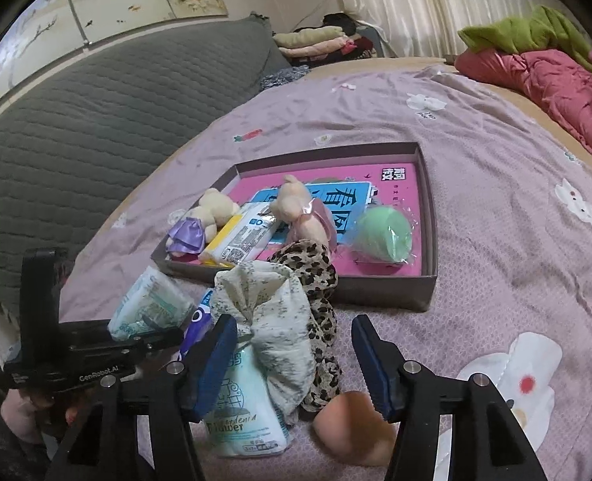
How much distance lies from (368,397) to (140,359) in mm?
165

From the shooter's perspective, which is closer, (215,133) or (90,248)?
(90,248)

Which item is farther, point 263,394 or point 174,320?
point 174,320

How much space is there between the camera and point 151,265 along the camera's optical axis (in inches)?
11.92

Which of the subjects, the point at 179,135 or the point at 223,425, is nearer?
the point at 223,425

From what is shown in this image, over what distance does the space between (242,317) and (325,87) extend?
804 millimetres

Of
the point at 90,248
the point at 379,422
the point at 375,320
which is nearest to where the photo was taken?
the point at 379,422

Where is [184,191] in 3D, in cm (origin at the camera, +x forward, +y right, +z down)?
(44.1, -22.0, -10.0)

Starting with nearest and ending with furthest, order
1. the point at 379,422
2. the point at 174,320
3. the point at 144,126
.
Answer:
the point at 379,422 < the point at 174,320 < the point at 144,126

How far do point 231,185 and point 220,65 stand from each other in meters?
0.991

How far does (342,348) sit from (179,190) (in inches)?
17.27

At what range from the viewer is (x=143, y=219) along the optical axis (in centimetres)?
41.0

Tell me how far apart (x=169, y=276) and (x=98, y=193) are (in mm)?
526

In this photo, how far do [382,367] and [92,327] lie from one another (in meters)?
0.247

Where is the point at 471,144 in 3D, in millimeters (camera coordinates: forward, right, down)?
(274, 259, -147)

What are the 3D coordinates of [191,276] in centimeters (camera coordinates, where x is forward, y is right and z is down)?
(24.1, -11.1, 3.7)

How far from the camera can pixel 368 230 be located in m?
0.177

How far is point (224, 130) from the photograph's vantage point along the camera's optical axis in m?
0.657

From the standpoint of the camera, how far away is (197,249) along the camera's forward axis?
273 mm

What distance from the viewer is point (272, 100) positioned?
73.8 cm

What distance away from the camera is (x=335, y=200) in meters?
0.279

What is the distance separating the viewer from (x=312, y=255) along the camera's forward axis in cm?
15.1

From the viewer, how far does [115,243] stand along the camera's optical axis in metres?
0.387
